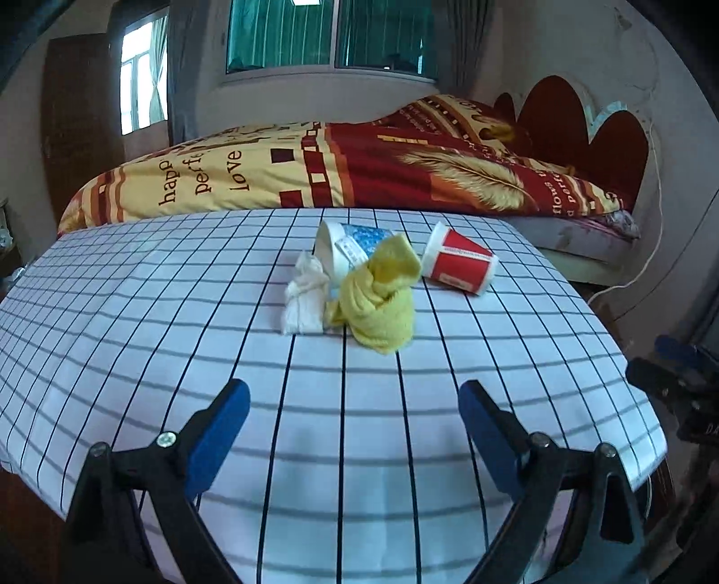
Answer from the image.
Work out whether the red paper cup or the yellow cloth is the more distant one. Use a full sentence.
From the camera's viewpoint, the farther of the red paper cup and the yellow cloth is the red paper cup.
Hey, how wide's the yellow cloth in centimetres? Use a full sentence.
From the image, the width of the yellow cloth is estimated at 6.1 centimeters.
Tell me the distance between the yellow cloth at pixel (375, 303) and the red paper cup at pixel (453, 260). (Unit: centimetres) Use a full sentence.
The estimated distance from the red paper cup at pixel (453, 260) to the yellow cloth at pixel (375, 303) is 11.9 centimeters.
